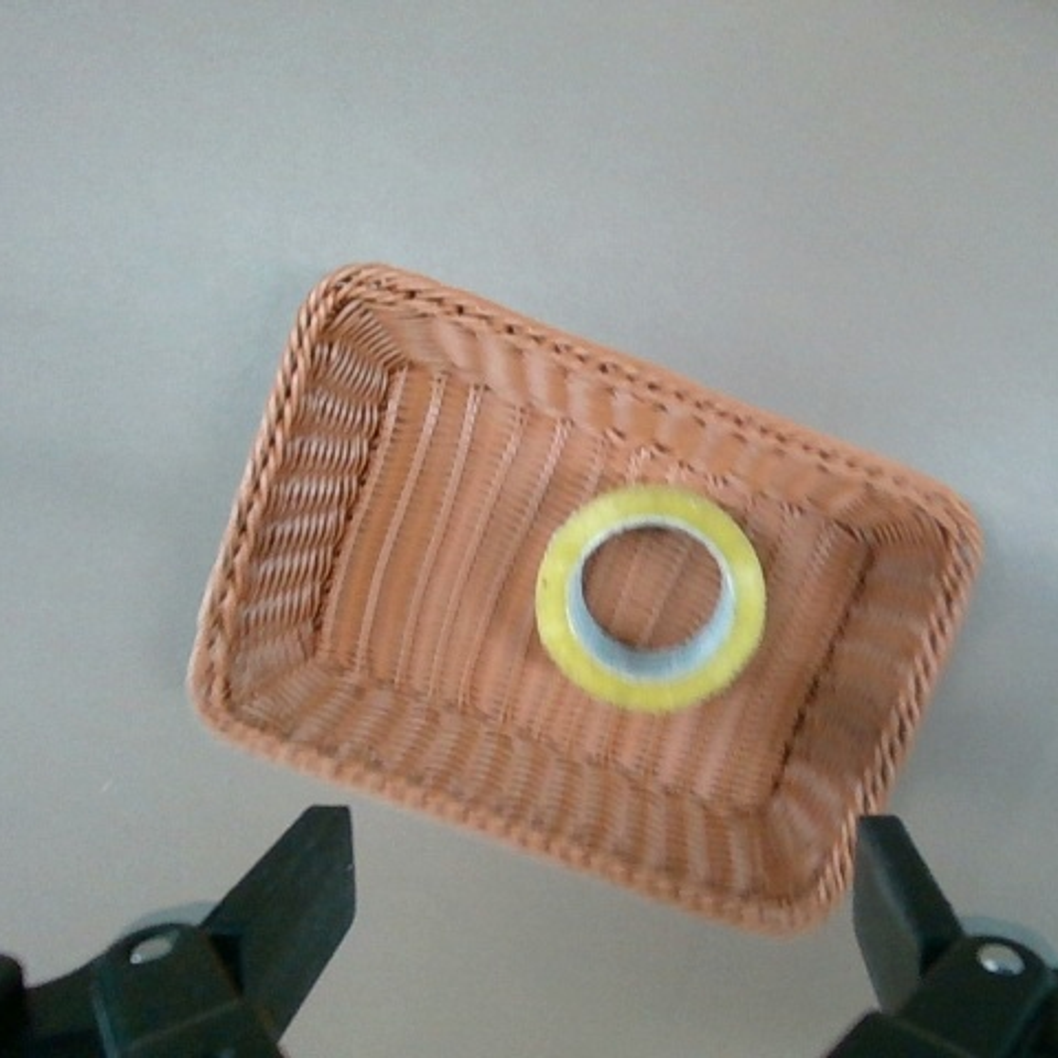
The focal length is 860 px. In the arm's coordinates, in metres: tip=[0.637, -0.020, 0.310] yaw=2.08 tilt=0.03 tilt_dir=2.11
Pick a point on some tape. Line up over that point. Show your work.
Tape: at (631, 677)
Spot straight below the gripper: (626, 603)
Error right in the picture ≈ 0.002 m
Error up in the picture ≈ -0.029 m
Picture right, in the arm's axes = (cos(yaw), sin(yaw)) = (cos(2.08), sin(2.08)) = (-0.487, 0.873)
Picture up, in the arm's axes = (-sin(yaw), cos(yaw)) = (-0.873, -0.487)
Move = error right × picture right + error up × picture up = 0.002 × (-0.487, 0.873) + (-0.029) × (-0.873, -0.487) = (0.024, 0.016) m
Goal = tip + move = (0.637, -0.020) + (0.024, 0.016) = (0.661, -0.004) m
Length of the move = √(0.024² + 0.016²) = 0.029 m
Lined up before moving (within 0.02 m)? 0.029 ≥ 0.02, so no
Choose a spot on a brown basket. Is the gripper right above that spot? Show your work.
Brown basket: at (439, 428)
Spot straight below the gripper: (626, 603)
Error right in the picture ≈ -0.097 m
Error up in the picture ≈ 0.097 m
Picture right, in the arm's axes = (cos(yaw), sin(yaw)) = (cos(2.08), sin(2.08)) = (-0.487, 0.873)
Picture up, in the arm's axes = (-sin(yaw), cos(yaw)) = (-0.873, -0.487)
Move = error right × picture right + error up × picture up = -0.097 × (-0.487, 0.873) + 0.097 × (-0.873, -0.487) = (-0.037, -0.132) m
Goal = tip + move = (0.637, -0.020) + (-0.037, -0.132) = (0.600, -0.152) m
Length of the move = √((-0.037)² + (-0.132)²) = 0.137 m
Lined up (within 0.02 m)? 0.137 ≥ 0.02, so no
